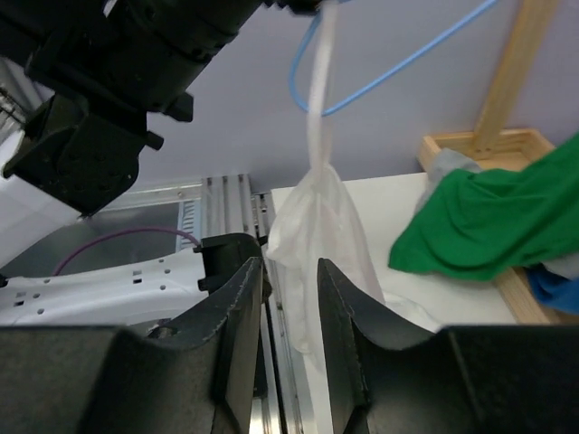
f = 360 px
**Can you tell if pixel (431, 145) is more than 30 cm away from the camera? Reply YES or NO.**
YES

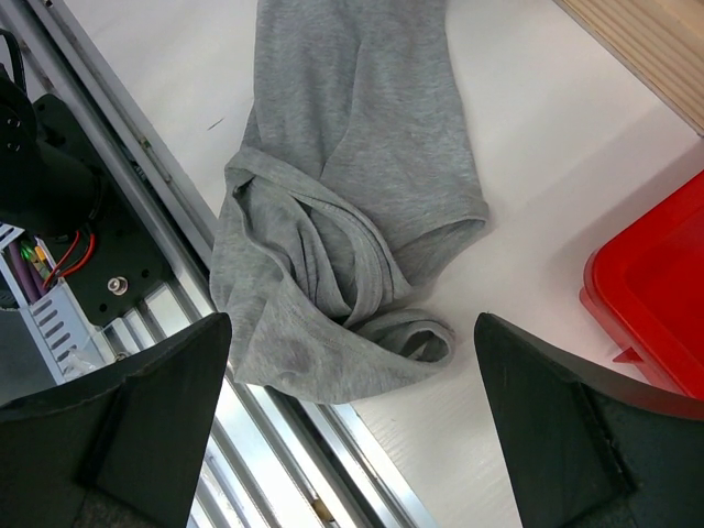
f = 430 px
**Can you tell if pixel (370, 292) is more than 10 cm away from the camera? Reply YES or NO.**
YES

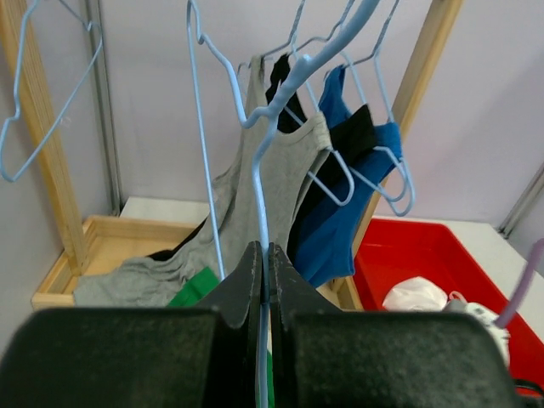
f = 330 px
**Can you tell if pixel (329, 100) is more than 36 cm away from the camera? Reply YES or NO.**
YES

